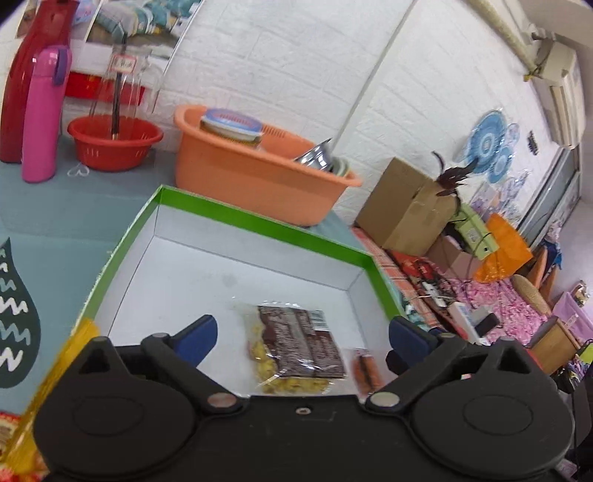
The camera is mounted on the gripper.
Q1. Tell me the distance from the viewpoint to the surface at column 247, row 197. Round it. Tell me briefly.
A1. About 15 in.

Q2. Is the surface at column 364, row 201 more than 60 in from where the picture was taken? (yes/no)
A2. No.

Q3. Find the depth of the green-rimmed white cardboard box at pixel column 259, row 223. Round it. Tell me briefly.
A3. Close to 12 in.

